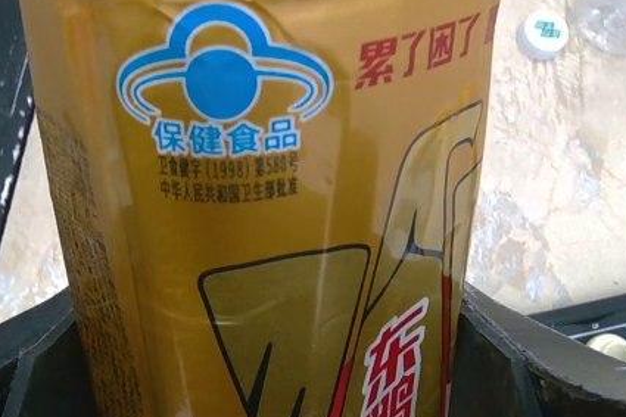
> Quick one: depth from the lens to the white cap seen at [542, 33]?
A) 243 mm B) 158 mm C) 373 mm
C
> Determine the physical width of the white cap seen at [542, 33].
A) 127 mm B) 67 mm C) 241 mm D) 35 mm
D
